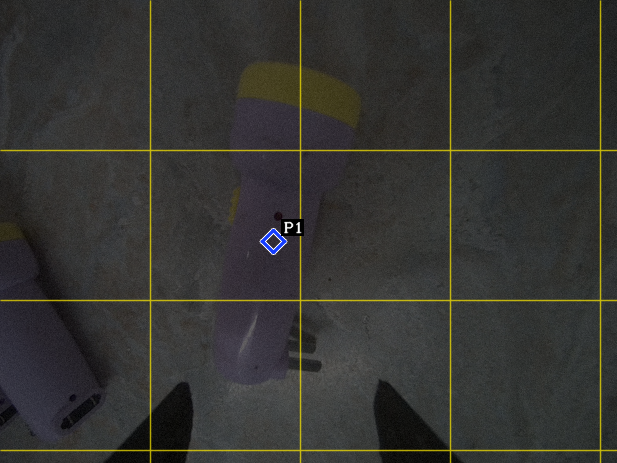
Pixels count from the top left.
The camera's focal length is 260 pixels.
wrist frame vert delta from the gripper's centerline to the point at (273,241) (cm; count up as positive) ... +4.4
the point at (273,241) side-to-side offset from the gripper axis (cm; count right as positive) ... -0.3
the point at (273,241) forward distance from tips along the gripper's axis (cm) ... 2.9
